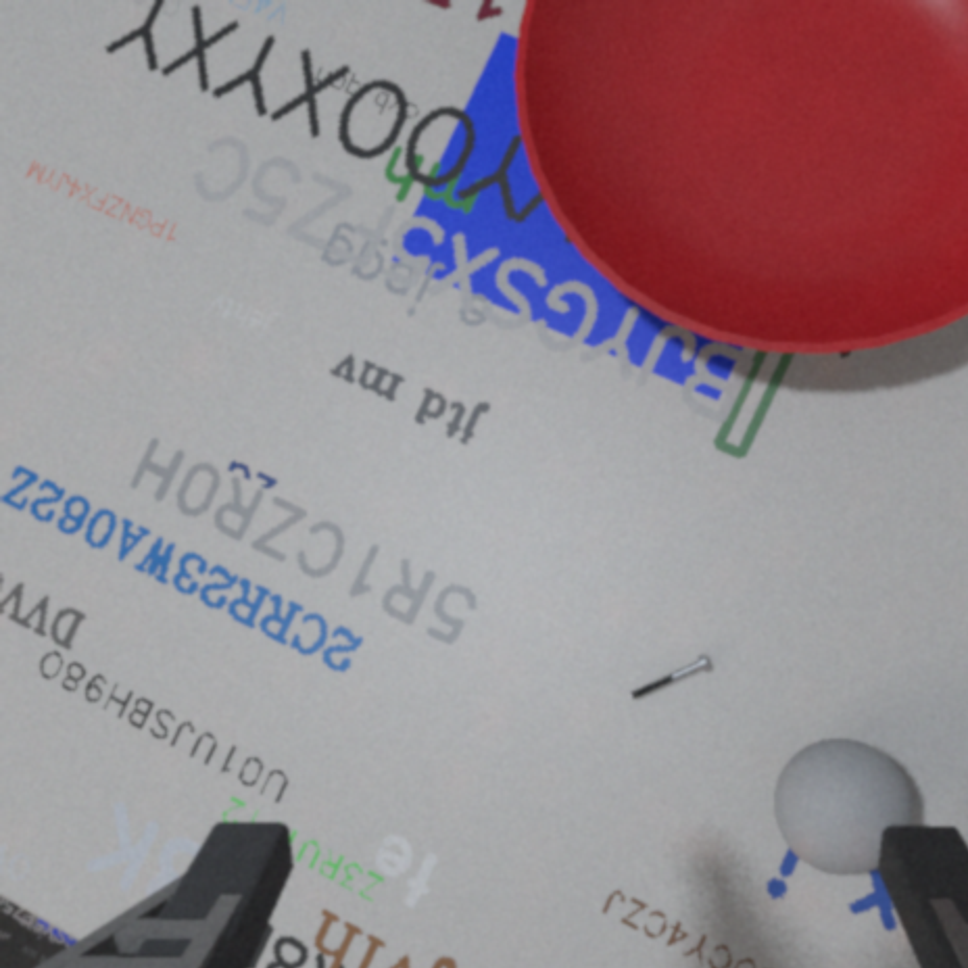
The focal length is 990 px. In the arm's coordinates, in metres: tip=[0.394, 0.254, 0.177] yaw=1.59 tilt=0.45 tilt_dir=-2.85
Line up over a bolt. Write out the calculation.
Bolt: at (672, 676)
Where the gripper would land: (664, 733)
Gap right in the image ≈ 0.003 m
Gap up in the image ≈ 0.019 m
Image right, in the arm's axes = (cos(yaw), sin(yaw)) = (cos(1.59), sin(1.59)) = (-0.019, 1.000)
Image up, in the arm's axes = (-sin(yaw), cos(yaw)) = (-1.000, -0.019)
Move = gap right × image right + gap up × image up = 0.003 × (-0.019, 1.000) + 0.019 × (-1.000, -0.019) = (-0.019, 0.003) m
Goal = tip + move = (0.394, 0.254) + (-0.019, 0.003) = (0.375, 0.257) m
Distance to move = √((-0.019)² + 0.003²) = 0.019 m
Lined up already (within 0.02 m)? 0.019 < 0.02, so yes
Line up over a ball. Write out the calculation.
Ball: at (839, 804)
Where the gripper would land: (664, 733)
Gap right in the image ≈ 0.052 m
Gap up in the image ≈ -0.016 m
Image right, in the arm's axes = (cos(yaw), sin(yaw)) = (cos(1.59), sin(1.59)) = (-0.019, 1.000)
Image up, in the arm's axes = (-sin(yaw), cos(yaw)) = (-1.000, -0.019)
Move = gap right × image right + gap up × image up = 0.052 × (-0.019, 1.000) + (-0.016) × (-1.000, -0.019) = (0.015, 0.052) m
Goal = tip + move = (0.394, 0.254) + (0.015, 0.052) = (0.409, 0.306) m
Distance to move = √(0.015² + 0.052²) = 0.054 m
Lined up already (within 0.02 m)? 0.054 ≥ 0.02, so no
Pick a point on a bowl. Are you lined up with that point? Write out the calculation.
Bowl: at (823, 153)
Where the gripper would land: (664, 733)
Gap right in the image ≈ 0.053 m
Gap up in the image ≈ 0.191 m
Image right, in the arm's axes = (cos(yaw), sin(yaw)) = (cos(1.59), sin(1.59)) = (-0.019, 1.000)
Image up, in the arm's axes = (-sin(yaw), cos(yaw)) = (-1.000, -0.019)
Move = gap right × image right + gap up × image up = 0.053 × (-0.019, 1.000) + 0.191 × (-1.000, -0.019) = (-0.192, 0.049) m
Goal = tip + move = (0.394, 0.254) + (-0.192, 0.049) = (0.202, 0.303) m
Distance to move = √((-0.192)² + 0.049²) = 0.198 m
Lined up (within 0.02 m)? 0.198 ≥ 0.02, so no
